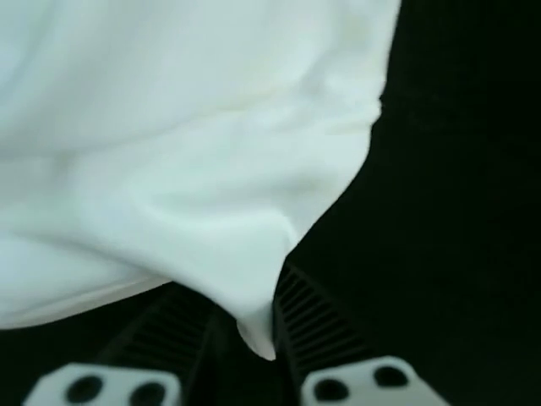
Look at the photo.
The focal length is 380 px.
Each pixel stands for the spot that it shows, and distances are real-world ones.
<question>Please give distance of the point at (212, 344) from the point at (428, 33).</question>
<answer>I get 4.2 inches.</answer>
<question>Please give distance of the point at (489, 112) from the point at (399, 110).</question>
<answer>I get 1.1 inches.</answer>
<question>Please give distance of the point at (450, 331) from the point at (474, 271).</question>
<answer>I get 1.1 inches.</answer>
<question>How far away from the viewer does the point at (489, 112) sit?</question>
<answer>The camera is 4.6 inches from the point at (489, 112).</answer>
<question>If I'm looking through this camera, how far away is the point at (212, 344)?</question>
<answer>The camera is 4.3 inches from the point at (212, 344).</answer>
